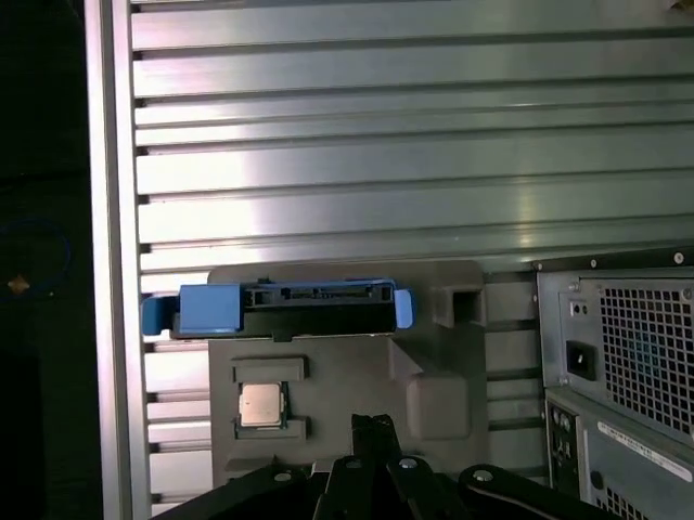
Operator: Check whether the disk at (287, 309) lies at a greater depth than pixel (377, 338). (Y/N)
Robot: N
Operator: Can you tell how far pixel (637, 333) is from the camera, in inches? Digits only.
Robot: 10
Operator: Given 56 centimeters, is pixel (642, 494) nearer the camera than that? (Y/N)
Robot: Y
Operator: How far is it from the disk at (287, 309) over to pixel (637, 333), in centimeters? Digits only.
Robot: 21
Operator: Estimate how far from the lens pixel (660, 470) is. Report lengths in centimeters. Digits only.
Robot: 22
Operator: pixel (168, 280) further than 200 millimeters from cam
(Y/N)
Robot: Y
